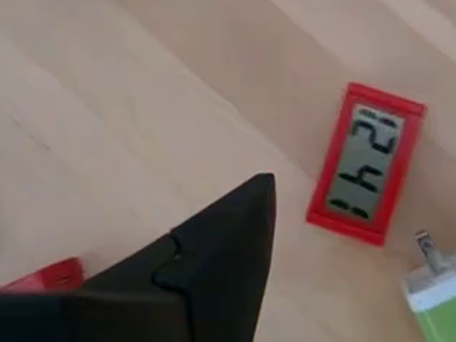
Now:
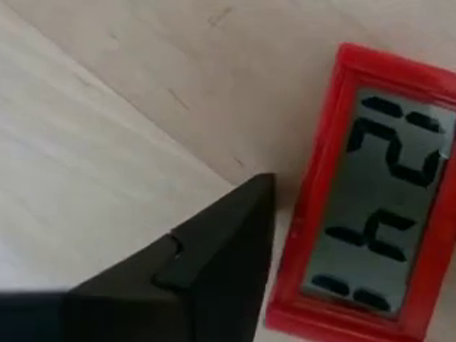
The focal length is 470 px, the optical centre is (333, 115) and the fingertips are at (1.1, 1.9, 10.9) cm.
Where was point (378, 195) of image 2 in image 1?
[364, 157]
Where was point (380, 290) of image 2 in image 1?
[364, 208]
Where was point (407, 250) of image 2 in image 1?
[378, 187]
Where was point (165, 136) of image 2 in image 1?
[252, 127]
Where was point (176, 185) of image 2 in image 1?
[256, 153]
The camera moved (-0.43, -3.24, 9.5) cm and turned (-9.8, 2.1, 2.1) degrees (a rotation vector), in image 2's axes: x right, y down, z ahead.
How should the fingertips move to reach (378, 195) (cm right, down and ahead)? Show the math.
Match in image 1: (364, 157)
Lens distortion: small
With the camera's turn undone = (364, 157) rotated by (9.8, -2.1, -2.1) degrees = (347, 76)
Shift in y = 76 − 195 = -119 px
Pixels from centre = 76 − 115 = -39 px
Depth = (focal length × move down − pixels from centre × move ahead) ÷ shift = (470 × (-3.24) − (-39) × 9.5) ÷ (-119) = (-1522.8 − (-370.5)) ÷ (-119) = -1152.3 ÷ (-119) = 9.7 cm
Right of the camera = (x − centre x) × depth ÷ focal length = (378 − 333) × 9.7 ÷ 470 = 0.9 cm
Down from the camera = (y − centre y) × depth ÷ focal length = (195 − 115) × 9.7 ÷ 470 = 1.7 cm
From the fingertips = (right, down, depth) − fingertips = (0.9, 1.7, 9.7) − (1.1, 1.9, 10.9) = (-0.2, -0.2, -1.2) cm
Between the fingers? yes
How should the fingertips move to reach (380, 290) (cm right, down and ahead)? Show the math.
Match in image 1: (364, 208)
Lens distortion: small
With the camera's turn undone = (364, 208) rotated by (9.8, -2.1, -2.1) degrees = (348, 125)
Shift in y = 125 − 290 = -165 px
Pixels from centre = 125 − 115 = 10 px
Depth = (focal length × move down − pixels from centre × move ahead) ÷ shift = (470 × (-3.24) − 10 × 9.5) ÷ (-165) = (-1522.8 − 95) ÷ (-165) = -1617.8 ÷ (-165) = 9.8 cm
Right of the camera = (x − centre x) × depth ÷ focal length = (380 − 333) × 9.8 ÷ 470 = 1.0 cm
Down from the camera = (y − centre y) × depth ÷ focal length = (290 − 115) × 9.8 ÷ 470 = 3.6 cm
From the fingertips = (right, down, depth) − fingertips = (1.0, 3.6, 9.8) − (1.1, 1.9, 10.9) = (-0.1, 1.7, -1.1) cm
Between the fingers? maybe
